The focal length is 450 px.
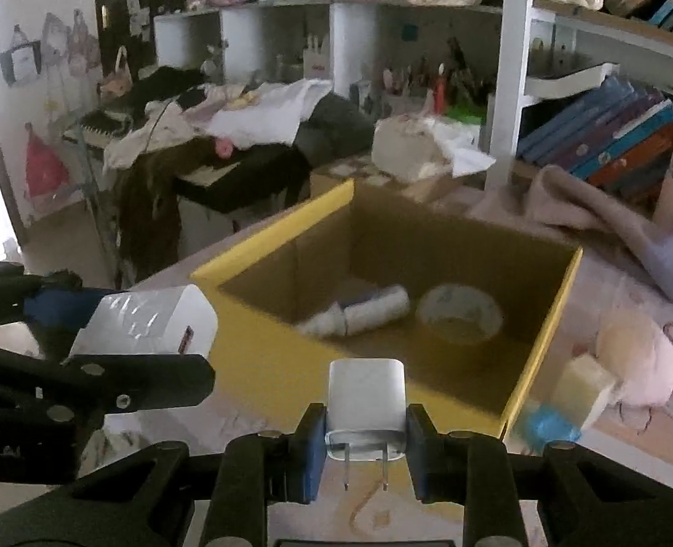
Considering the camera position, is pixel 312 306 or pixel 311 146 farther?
pixel 311 146

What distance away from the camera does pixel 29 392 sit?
100 mm

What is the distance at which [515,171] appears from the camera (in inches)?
27.88

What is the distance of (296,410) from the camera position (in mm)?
322

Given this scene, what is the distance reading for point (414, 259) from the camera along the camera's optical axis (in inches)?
18.14

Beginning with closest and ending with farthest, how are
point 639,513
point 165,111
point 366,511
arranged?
point 639,513 → point 366,511 → point 165,111

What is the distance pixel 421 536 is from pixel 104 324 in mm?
242

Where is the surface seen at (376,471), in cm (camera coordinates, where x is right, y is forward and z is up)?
(2.8, 31.6, -14.5)

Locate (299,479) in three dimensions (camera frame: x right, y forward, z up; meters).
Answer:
(-0.008, 0.093, -0.044)

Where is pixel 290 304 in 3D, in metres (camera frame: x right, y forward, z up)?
(-0.044, 0.442, -0.030)

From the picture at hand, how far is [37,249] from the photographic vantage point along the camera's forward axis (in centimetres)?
207.9

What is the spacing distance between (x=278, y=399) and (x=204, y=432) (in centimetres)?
7.7

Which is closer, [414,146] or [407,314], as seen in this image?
[407,314]

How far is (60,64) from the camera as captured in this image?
1998 millimetres

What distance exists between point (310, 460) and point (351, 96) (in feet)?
3.260

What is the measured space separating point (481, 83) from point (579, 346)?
60.0cm

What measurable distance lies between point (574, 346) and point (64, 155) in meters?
2.636

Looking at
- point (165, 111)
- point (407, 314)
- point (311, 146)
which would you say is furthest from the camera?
point (165, 111)

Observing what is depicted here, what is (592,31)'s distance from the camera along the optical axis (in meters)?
0.606

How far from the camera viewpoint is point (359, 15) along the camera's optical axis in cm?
89.9

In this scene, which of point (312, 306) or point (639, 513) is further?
point (312, 306)

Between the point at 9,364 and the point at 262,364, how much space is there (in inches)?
8.82

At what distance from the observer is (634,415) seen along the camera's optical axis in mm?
340
